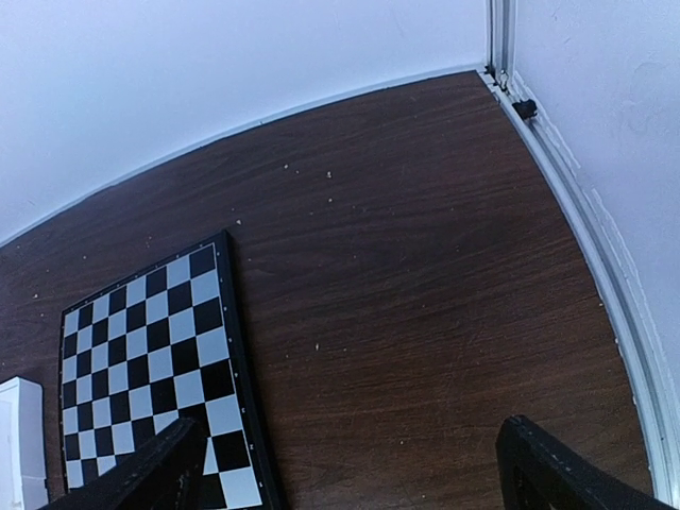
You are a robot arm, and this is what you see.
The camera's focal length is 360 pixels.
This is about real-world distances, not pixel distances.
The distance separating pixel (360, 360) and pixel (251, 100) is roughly 383 millimeters.
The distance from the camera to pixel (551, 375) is 237 millimeters.
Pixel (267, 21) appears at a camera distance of 371 millimeters.
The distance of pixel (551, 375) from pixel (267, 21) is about 474 millimeters.
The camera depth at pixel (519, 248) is 295 millimeters.
